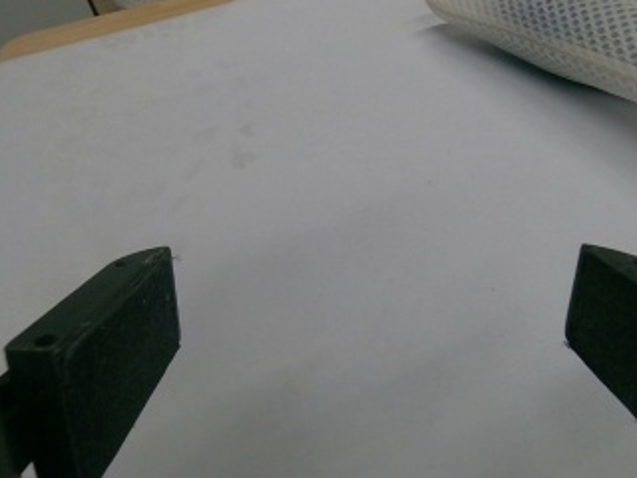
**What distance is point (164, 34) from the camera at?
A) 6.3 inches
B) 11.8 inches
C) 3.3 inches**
B) 11.8 inches

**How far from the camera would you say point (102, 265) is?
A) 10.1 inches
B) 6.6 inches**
B) 6.6 inches

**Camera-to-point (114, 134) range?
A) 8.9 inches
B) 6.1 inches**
A) 8.9 inches

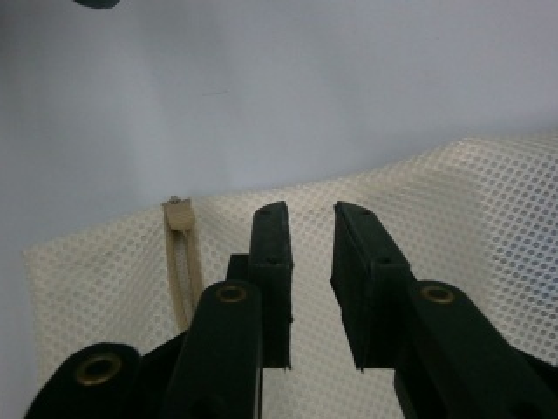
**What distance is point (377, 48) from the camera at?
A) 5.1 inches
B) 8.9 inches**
B) 8.9 inches

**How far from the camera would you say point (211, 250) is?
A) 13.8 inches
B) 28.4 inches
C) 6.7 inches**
C) 6.7 inches

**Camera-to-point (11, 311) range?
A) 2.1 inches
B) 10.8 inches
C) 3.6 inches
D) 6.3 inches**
D) 6.3 inches

